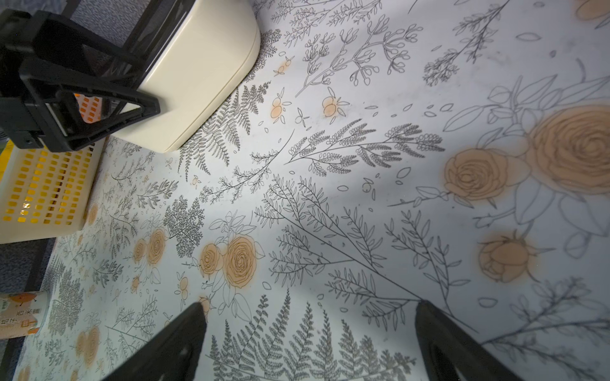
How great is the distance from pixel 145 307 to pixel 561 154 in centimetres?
36.3

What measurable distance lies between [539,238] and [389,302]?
0.073m

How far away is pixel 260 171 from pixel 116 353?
277 millimetres

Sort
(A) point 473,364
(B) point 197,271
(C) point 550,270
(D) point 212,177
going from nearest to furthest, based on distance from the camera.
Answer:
1. (A) point 473,364
2. (C) point 550,270
3. (B) point 197,271
4. (D) point 212,177

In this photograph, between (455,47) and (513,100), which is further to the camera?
(455,47)

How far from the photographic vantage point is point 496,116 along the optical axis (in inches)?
4.43

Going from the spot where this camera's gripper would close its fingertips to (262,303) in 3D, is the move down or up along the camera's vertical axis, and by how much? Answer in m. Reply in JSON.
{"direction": "down", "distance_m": 0.028}

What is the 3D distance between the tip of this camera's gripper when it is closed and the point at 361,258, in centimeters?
5.1

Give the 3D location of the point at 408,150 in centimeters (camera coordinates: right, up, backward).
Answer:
(6.2, 2.4, -13.2)

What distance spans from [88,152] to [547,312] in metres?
0.639

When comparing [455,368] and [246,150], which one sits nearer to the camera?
[455,368]

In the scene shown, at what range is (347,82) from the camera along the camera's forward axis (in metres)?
0.167

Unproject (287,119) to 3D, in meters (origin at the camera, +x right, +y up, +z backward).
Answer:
(-0.019, 0.061, -0.192)

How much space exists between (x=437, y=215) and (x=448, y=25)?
11.5 centimetres

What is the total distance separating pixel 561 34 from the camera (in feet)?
0.348

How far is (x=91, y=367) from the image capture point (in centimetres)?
27.9

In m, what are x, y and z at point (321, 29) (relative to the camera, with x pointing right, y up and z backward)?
(0.013, 0.139, -0.195)

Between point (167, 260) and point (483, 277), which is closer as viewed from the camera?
point (483, 277)

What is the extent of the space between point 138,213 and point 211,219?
0.169 meters

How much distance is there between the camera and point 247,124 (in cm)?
22.0

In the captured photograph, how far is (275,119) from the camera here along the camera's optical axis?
200 millimetres

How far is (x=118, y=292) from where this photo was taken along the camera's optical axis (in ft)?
0.932

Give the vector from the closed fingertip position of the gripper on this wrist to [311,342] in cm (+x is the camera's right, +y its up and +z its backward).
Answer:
(0.1, -3.9, -4.2)

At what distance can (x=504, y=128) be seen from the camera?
0.109m

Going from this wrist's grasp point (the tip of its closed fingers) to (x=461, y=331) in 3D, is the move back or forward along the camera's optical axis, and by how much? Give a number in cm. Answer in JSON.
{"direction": "back", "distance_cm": 1.7}

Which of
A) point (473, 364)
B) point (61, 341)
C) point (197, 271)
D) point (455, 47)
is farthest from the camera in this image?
point (61, 341)

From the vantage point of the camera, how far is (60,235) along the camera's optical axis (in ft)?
1.260
